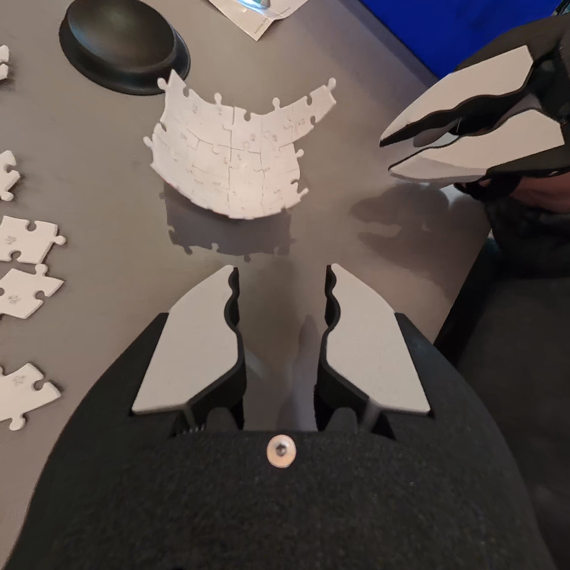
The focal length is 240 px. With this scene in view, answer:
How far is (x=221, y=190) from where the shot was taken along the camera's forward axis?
159 mm

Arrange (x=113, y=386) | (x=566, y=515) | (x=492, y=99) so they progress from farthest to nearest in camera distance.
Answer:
1. (x=492, y=99)
2. (x=566, y=515)
3. (x=113, y=386)

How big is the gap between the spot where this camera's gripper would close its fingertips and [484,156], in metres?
0.143

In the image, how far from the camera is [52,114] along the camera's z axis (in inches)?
6.59

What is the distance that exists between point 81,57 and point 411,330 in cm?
28.0

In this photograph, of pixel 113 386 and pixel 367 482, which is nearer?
pixel 367 482

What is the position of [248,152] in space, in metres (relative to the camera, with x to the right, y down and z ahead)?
(-0.026, -0.095, 0.172)

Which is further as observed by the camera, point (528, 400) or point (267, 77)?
point (267, 77)

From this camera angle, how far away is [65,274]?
148 mm

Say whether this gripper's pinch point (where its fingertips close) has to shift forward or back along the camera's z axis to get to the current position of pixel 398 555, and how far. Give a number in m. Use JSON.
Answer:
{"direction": "back", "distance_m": 0.106}

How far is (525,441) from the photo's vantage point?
0.492ft

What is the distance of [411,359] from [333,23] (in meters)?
0.382

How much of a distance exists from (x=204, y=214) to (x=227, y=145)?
51mm

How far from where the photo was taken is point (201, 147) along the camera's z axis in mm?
160

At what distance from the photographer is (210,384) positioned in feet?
0.217

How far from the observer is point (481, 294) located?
239mm

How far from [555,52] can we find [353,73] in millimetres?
178

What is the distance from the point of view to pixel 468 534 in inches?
1.54

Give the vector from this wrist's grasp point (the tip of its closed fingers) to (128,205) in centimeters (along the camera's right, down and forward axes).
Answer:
(-10.8, -4.6, 2.5)

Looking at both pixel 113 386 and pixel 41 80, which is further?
pixel 41 80

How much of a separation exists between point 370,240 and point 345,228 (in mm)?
26

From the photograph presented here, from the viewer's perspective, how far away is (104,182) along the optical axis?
0.167 meters

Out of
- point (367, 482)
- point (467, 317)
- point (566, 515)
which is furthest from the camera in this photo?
point (467, 317)

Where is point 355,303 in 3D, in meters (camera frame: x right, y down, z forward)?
(0.028, 0.008, 0.096)

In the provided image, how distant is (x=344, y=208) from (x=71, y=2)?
258 millimetres

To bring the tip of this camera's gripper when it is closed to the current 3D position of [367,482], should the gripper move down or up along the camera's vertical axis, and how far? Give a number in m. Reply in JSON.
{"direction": "down", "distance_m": 0.047}

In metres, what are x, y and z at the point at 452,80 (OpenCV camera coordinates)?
(0.108, -0.132, 0.154)
